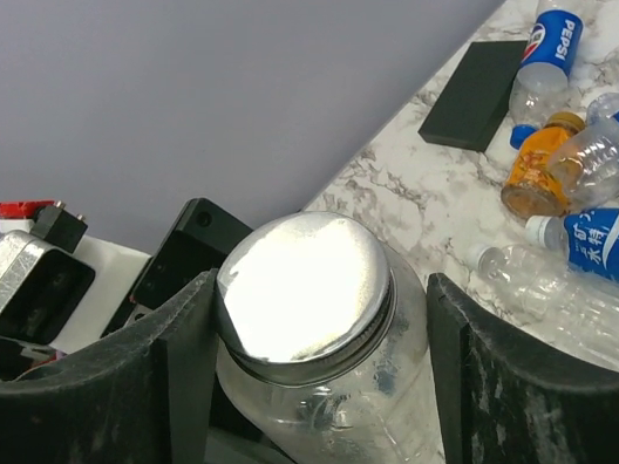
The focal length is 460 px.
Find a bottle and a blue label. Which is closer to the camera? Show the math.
Bottle: at (602, 162), depth: about 38.2 cm
Blue label: at (558, 29), depth: about 52.5 cm
Compare the depths: 38.2 < 52.5
Closer: bottle
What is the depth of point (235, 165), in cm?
71.2
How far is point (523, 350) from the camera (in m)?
0.083
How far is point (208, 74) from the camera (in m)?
0.624
